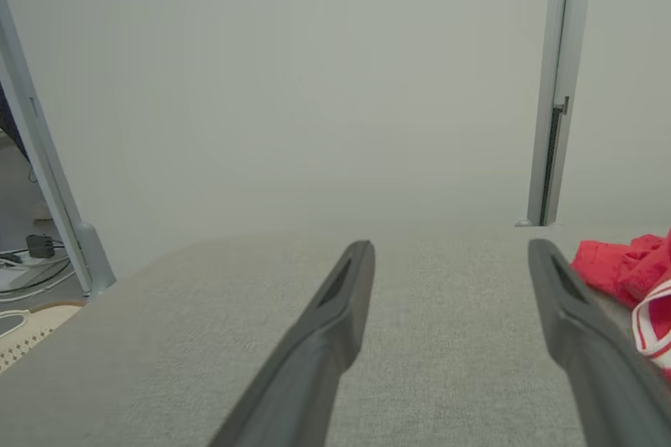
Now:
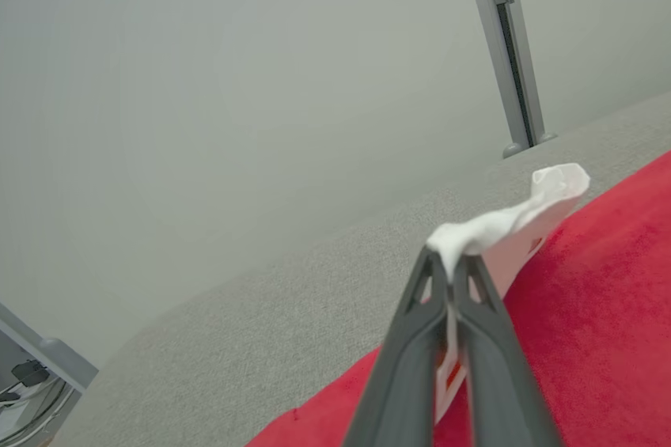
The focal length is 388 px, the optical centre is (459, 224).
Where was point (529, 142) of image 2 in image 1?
[540, 221]
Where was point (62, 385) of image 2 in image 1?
[64, 267]
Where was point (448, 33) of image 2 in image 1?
[508, 117]
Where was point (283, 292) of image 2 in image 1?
[319, 254]
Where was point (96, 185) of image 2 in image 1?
[193, 121]
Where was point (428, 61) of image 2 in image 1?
[484, 131]
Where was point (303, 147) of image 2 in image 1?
[362, 157]
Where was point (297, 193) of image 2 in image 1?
[341, 190]
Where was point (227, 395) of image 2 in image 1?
[264, 302]
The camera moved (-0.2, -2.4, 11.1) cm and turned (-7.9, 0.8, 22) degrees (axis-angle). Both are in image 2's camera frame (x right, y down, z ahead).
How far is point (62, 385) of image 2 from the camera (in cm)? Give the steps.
Match in image 1: (64, 267)
Lens distortion: too large to triangulate
Depth ~ 92.6 cm
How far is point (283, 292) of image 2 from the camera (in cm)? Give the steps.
Match in image 1: (319, 254)
Lens distortion: small
With the camera's turn undone = (319, 254) rotated by (7.9, -0.8, -22) degrees = (326, 253)
Disparity in x = 326 - 283 = 43 px
Pixels from centre = 326 - 459 = -133 px
Depth = (focal length * move right - pixels from centre * move ahead) / disparity = (388 * (-0.2) - (-133) * 11.1) / 43 = (-77.6 - (-1476.3)) / 43 = 1398.7 / 43 = 32.5 cm
